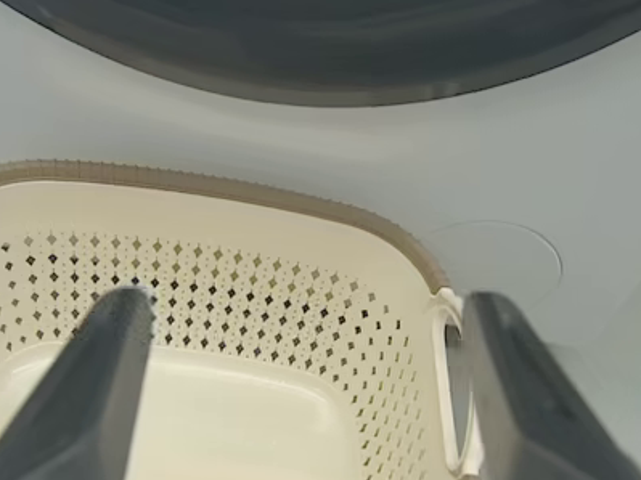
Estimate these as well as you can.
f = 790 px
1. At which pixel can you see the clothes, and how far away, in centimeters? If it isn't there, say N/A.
N/A
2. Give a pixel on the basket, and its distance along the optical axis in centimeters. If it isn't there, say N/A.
193,191, 46.0 centimeters
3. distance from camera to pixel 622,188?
46.8 centimeters
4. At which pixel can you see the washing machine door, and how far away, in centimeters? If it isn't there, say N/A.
322,8, 34.8 centimeters
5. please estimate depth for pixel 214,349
53.8 centimeters
